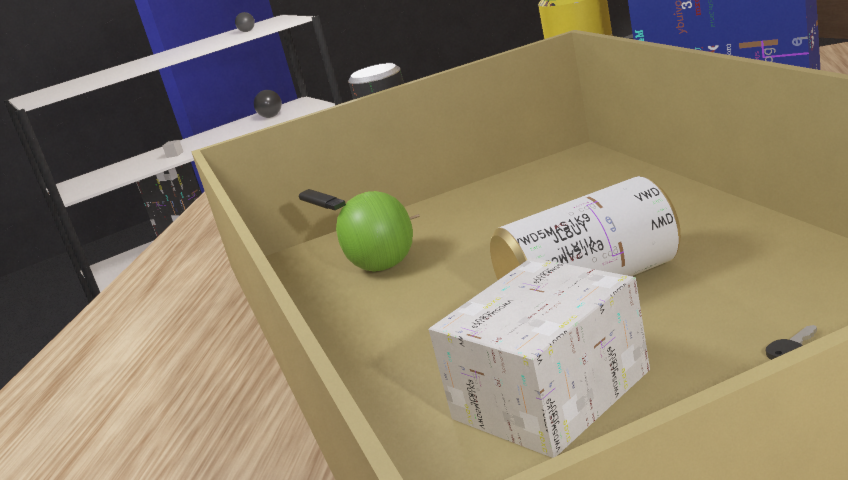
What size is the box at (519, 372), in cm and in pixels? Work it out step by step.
Physical size ≈ 13.2 cm
Endpoints: (453, 419), (637, 291)
Size in the image = √((637 - 453)² + (419 - 291)²) = 224 px
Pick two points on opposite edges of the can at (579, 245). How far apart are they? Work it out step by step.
Physical size ≈ 13.2 cm
Endpoints: (497, 276), (675, 210)
Size in the image = √((675 - 497)² + (276 - 210)²) = 190 px
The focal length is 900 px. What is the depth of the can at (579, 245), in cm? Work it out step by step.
Depth = focal length × physical size / size in the image = 900 × 13.2 / 190 = 62.5 cm
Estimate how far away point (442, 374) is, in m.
0.529
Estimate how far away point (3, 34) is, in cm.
360.6
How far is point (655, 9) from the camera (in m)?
0.879
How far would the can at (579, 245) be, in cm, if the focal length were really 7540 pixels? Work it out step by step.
Depth = focal length × physical size / size in the image = 7540 × 13.2 / 190 = 523.8 cm
